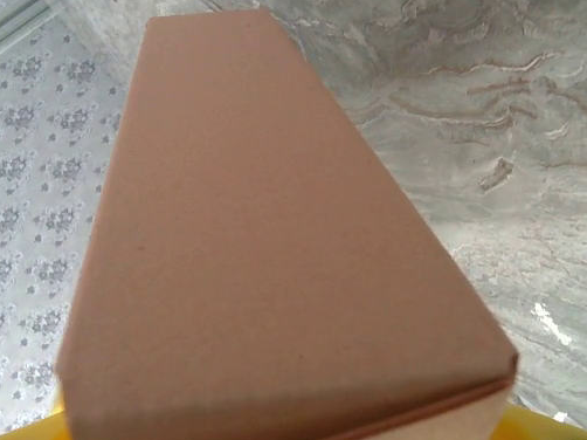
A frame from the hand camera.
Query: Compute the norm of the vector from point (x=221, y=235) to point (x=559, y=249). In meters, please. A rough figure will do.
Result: 0.15 m
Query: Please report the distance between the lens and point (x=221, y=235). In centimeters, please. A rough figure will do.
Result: 6 cm
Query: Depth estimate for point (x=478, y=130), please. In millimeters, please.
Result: 155 mm
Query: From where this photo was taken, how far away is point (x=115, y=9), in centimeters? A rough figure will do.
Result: 41 cm
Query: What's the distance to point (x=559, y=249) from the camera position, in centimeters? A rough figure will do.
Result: 17 cm
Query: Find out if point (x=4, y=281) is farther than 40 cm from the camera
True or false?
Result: true
